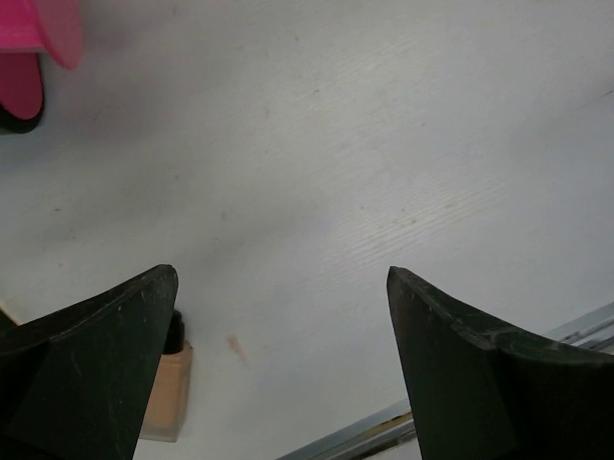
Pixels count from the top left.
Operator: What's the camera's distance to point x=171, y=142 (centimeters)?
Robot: 28.4
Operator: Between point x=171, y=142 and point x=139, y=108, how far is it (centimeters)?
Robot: 3.3
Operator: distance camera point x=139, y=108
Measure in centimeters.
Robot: 27.9
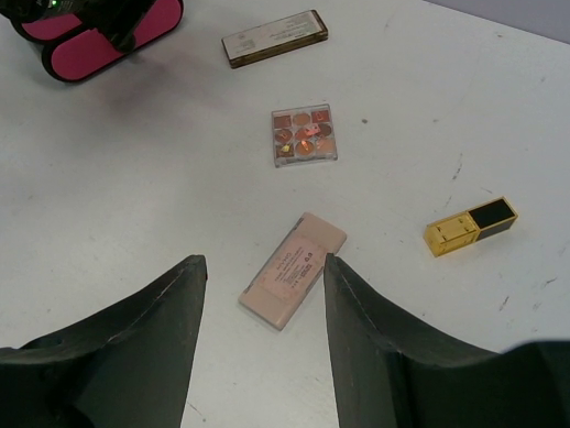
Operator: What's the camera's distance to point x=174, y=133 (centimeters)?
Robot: 49.4
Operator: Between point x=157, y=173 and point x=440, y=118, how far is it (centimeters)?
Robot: 30.9
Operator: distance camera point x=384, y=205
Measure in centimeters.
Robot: 41.2
